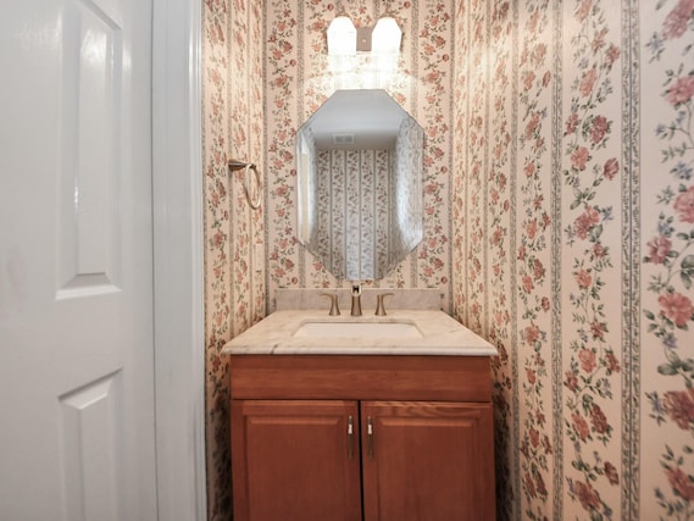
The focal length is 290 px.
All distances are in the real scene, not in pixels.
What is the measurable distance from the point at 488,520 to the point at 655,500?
43 centimetres

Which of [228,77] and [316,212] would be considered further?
[316,212]

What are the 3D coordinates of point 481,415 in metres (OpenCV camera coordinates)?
(0.36, 0.42, 0.79)

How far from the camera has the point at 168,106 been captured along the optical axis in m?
0.72

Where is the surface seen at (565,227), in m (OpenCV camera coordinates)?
(0.48, -0.07, 0.65)

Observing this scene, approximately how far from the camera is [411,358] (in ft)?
2.65

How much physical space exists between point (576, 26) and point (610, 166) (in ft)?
1.08

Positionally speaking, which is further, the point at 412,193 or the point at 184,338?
the point at 412,193

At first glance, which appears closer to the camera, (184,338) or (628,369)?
(628,369)

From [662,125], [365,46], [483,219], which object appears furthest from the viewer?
[365,46]

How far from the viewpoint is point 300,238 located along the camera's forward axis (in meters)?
1.33

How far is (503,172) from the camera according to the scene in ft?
2.96

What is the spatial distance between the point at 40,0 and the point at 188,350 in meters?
0.71

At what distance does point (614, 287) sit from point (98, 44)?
1.11 m

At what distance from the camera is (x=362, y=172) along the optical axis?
130 cm

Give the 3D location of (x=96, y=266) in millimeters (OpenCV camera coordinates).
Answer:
(-503, 12, 588)

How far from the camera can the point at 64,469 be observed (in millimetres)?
540

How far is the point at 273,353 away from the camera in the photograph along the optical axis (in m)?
0.81

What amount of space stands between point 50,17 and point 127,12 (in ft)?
0.67

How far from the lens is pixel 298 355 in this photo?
2.68ft

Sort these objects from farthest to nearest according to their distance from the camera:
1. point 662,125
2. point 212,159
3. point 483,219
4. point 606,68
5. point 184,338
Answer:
1. point 483,219
2. point 212,159
3. point 184,338
4. point 606,68
5. point 662,125

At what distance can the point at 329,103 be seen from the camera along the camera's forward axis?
131 cm

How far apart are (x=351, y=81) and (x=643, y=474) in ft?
4.94
